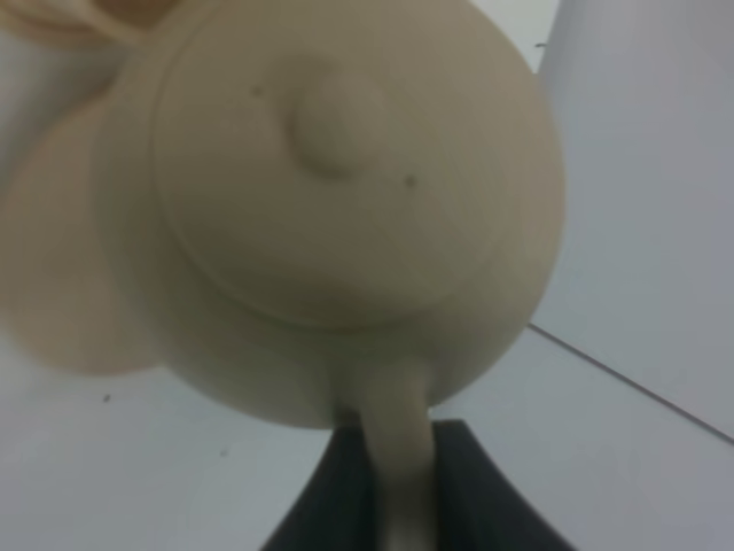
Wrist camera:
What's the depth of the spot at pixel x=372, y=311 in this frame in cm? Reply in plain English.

The picture puts the spot at pixel x=372, y=311 at a depth of 11.0 cm.

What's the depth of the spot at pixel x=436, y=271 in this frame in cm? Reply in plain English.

The picture puts the spot at pixel x=436, y=271 at a depth of 11.2 cm.

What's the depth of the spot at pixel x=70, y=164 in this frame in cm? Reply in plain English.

The picture puts the spot at pixel x=70, y=164 at a depth of 21.2 cm.

